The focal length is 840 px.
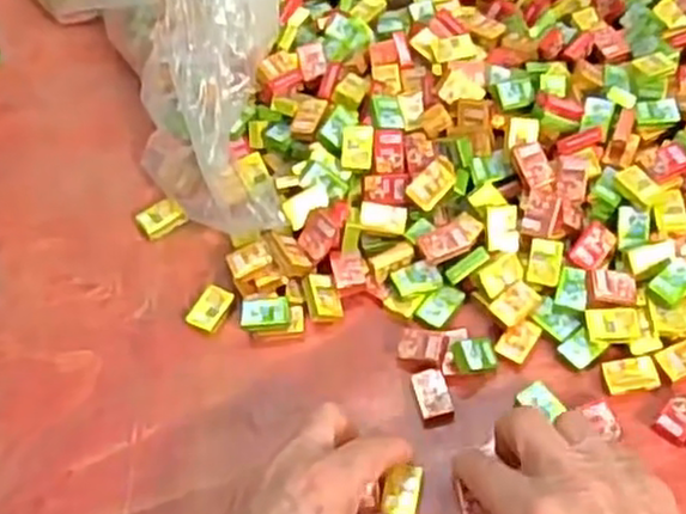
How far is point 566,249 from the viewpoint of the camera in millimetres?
459

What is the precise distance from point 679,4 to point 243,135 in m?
0.30

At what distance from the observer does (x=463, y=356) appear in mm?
421

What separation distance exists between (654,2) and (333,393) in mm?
335

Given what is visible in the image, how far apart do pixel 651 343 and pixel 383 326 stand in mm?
140

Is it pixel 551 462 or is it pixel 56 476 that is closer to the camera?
pixel 551 462

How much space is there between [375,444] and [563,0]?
0.34 metres

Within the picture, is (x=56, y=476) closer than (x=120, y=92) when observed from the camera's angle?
Yes

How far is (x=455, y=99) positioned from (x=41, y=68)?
0.30 m

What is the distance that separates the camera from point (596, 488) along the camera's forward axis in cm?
33.5

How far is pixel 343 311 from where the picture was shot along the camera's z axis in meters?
0.46

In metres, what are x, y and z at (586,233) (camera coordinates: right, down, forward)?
(0.134, -0.013, 0.461)

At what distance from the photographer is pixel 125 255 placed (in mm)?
498

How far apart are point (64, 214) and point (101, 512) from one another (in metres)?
0.19

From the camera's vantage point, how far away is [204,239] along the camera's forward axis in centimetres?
49.6

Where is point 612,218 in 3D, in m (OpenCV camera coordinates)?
(0.148, -0.021, 0.460)

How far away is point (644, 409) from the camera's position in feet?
1.37

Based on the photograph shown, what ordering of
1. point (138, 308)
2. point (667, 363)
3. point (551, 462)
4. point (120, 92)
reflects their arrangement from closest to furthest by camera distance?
point (551, 462), point (667, 363), point (138, 308), point (120, 92)

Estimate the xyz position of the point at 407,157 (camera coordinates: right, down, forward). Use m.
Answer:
(0.037, -0.057, 0.477)

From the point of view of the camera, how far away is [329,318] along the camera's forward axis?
0.46 meters

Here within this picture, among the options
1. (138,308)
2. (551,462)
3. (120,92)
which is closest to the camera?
(551,462)

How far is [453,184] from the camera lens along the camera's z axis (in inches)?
18.51

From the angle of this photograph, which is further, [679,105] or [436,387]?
[679,105]
